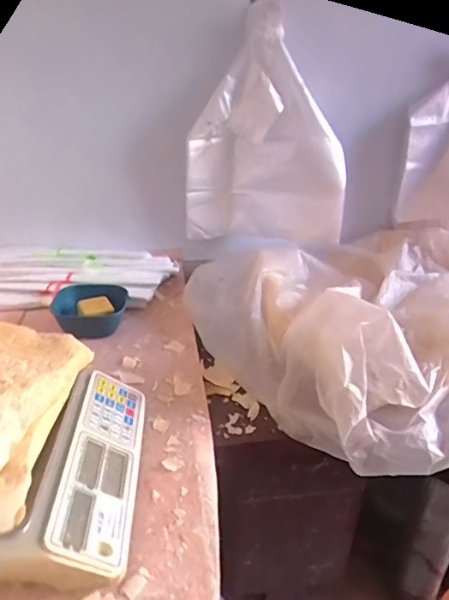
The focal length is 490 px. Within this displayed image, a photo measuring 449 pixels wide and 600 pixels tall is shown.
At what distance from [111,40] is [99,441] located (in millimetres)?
895

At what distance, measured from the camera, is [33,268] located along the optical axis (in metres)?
1.123

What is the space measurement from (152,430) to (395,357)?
397 mm

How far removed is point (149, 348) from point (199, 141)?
509mm

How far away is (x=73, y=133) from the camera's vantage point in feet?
4.073

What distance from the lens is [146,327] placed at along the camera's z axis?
3.475ft

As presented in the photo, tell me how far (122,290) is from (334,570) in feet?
2.908

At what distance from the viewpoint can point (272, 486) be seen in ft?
3.225

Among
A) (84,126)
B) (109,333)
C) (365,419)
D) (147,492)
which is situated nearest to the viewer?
(147,492)

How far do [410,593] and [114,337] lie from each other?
1037 millimetres

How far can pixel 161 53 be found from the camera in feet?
3.530

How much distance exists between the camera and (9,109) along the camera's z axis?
1234 millimetres

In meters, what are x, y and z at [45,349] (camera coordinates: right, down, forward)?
(-0.237, 0.066, 0.642)

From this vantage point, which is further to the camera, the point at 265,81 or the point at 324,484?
the point at 265,81

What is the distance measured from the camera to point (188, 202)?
1239 millimetres

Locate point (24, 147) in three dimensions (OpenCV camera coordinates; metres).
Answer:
(-0.522, -0.396, 1.282)

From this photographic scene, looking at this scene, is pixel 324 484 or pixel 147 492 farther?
pixel 324 484

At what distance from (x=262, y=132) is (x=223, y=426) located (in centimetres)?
70.4

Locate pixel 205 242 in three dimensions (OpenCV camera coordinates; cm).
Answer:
(-5.2, -15.5, 131.6)

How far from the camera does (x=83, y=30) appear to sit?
3.636 ft

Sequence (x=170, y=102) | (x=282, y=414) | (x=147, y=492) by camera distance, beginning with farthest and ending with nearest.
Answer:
(x=170, y=102) → (x=282, y=414) → (x=147, y=492)

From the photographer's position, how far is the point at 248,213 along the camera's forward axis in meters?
1.274

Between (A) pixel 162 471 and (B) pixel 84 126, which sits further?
(B) pixel 84 126
